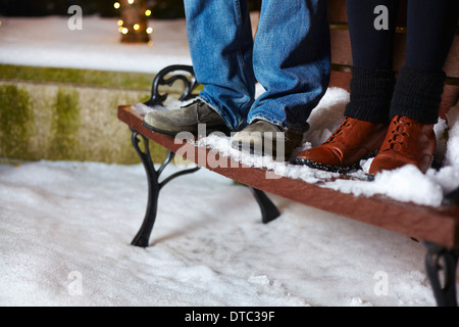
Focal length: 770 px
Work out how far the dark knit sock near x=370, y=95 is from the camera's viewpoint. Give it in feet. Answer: 6.1 feet
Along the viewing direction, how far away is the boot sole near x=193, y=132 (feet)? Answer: 6.8 feet
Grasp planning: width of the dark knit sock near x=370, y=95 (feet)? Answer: 0.3 feet
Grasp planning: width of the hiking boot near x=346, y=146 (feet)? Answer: 0.3 feet
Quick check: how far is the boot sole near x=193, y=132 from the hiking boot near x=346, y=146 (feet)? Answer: 1.5 feet
